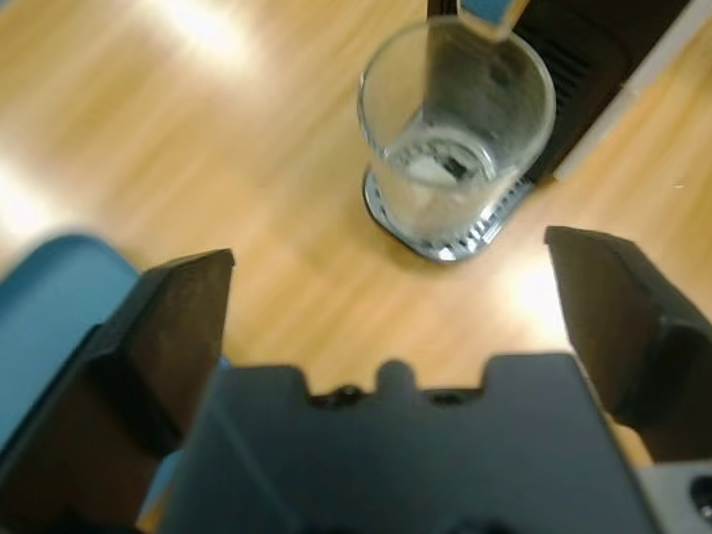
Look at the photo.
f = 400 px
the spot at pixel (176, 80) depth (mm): 291
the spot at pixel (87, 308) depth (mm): 258
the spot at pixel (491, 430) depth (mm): 47
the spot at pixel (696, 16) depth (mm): 107
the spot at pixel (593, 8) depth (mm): 124
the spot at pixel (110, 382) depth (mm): 75
